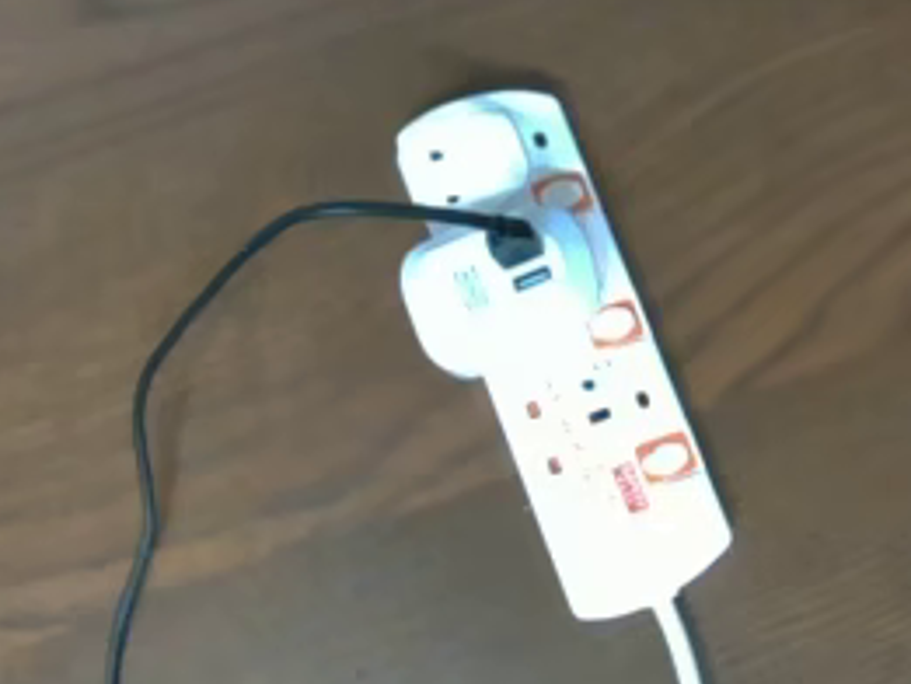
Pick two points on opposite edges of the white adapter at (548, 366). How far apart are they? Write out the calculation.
True span ≈ 20.8 cm
Opposite edges: (444, 105), (647, 610)
Span in pixels = √((647 - 444)² + (610 - 105)²) = 544 px
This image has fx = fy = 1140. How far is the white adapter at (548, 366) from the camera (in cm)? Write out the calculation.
Distance = focal length · true span / span in pixels = 1140 · 20.8 / 544 = 43.6 cm
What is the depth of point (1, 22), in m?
0.504
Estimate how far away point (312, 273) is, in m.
0.473
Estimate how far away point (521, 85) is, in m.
0.469
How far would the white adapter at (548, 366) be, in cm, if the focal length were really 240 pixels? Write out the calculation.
Distance = focal length · true span / span in pixels = 240 · 20.8 / 544 = 9.2 cm
